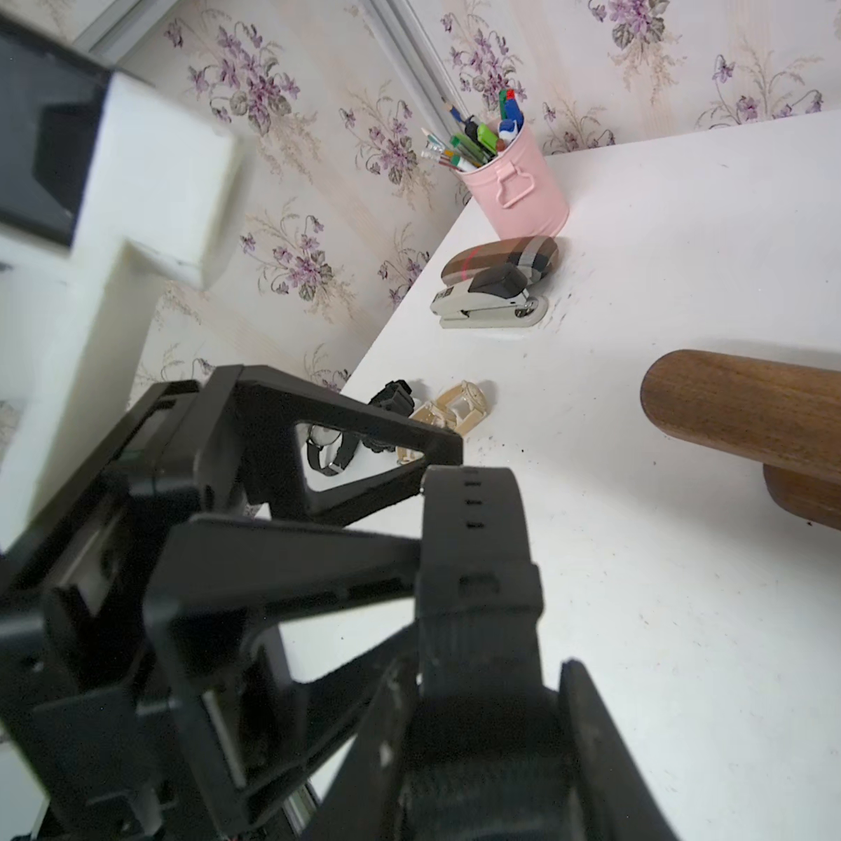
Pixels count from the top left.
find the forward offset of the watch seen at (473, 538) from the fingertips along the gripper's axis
18 mm
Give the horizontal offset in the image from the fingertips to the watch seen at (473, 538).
Left: 3 mm
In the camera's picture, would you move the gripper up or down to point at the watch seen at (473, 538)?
Up
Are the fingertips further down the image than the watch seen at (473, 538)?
Yes
